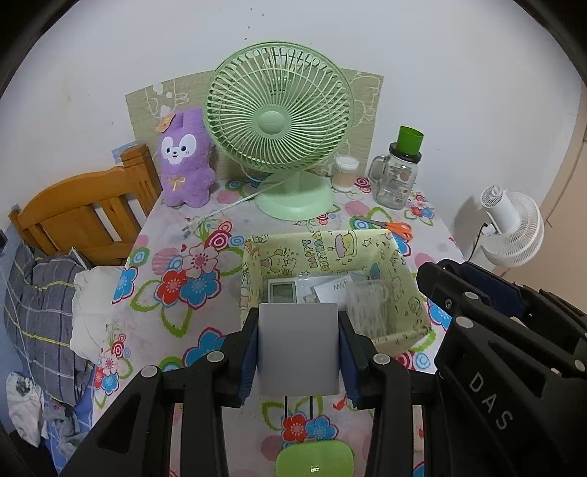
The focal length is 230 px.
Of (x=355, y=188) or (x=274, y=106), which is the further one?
(x=355, y=188)

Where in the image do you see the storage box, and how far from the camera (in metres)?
(404, 290), 0.251 metres

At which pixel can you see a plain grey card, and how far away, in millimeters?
(298, 349), 96 millimeters

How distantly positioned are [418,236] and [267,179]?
0.362 metres

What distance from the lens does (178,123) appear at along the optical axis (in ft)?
1.227

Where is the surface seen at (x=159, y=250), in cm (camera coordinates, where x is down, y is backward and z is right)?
(-1.3, -38.8, -27.0)

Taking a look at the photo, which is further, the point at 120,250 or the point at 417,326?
the point at 120,250

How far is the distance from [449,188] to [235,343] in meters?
0.803

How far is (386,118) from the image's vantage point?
17.49 inches

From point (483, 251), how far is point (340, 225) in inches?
23.89

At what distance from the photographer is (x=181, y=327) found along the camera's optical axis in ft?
0.966

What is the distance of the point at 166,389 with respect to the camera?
59 millimetres

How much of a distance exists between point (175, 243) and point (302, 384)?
0.401 metres

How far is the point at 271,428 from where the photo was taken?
8.49 inches

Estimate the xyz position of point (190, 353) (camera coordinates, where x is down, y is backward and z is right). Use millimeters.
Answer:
(136, -271, -149)

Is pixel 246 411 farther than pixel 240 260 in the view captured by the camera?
No

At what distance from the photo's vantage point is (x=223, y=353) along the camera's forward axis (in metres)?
0.076

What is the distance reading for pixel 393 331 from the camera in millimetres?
273

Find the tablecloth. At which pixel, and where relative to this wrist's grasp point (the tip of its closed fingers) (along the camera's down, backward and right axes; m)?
(176,264), offset (-0.021, -0.238, -0.217)

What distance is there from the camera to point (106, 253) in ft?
2.083
